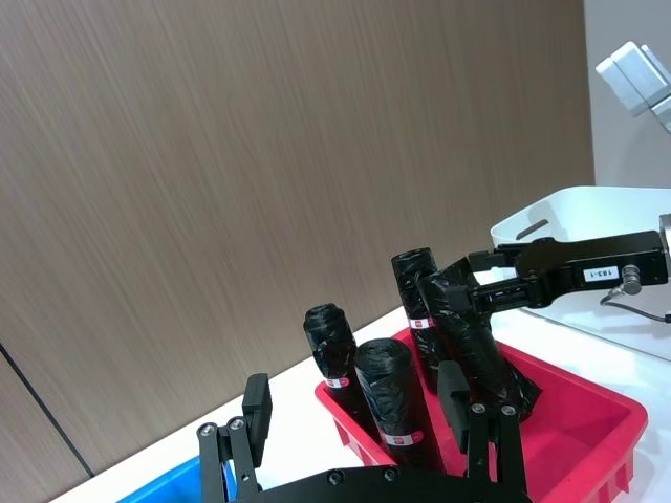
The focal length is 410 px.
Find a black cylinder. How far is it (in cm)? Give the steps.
Position in the image: (383, 361)
Opposite edges: (373, 415), (424, 400)
Apparent size = √((424 - 373)² + (415 - 400)²) = 53 px
Physical size ≈ 3.9 cm
Depth = focal length × physical size / apparent size = 410 × 3.9 / 53 = 30.2 cm
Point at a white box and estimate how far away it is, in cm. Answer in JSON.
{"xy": [579, 214], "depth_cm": 62.8}
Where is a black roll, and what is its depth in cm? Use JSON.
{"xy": [413, 264], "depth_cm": 42.8}
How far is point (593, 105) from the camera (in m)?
0.790
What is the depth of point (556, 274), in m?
0.298
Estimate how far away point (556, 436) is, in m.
0.370
